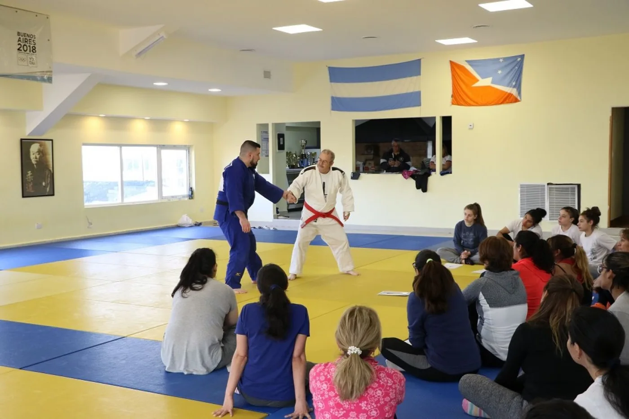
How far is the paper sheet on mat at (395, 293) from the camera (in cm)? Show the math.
Endpoints: (378, 292), (409, 294)
Physical size: about 31.8 cm
Size in pixels = sqrt((409 - 378)^2 + (294 - 292)^2) = 31 px
Focal length: about 630 px
Distance = focal length * physical size / size in pixels = 630 * 31.8 / 31 = 646.3 cm
